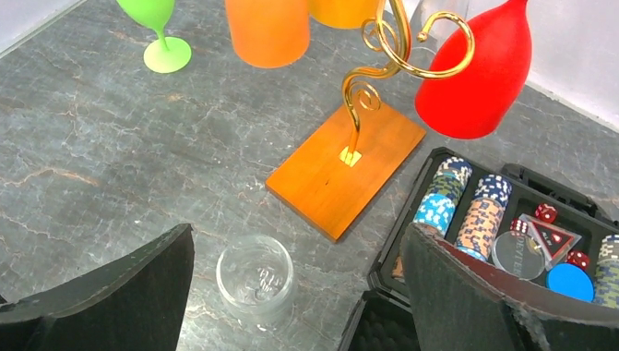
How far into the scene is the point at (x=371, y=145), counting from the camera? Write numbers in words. Fifty-five centimetres
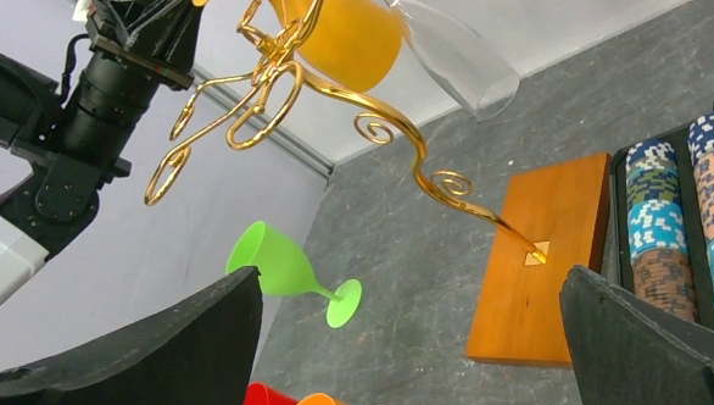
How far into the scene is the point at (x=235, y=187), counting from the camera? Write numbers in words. One hundred one centimetres
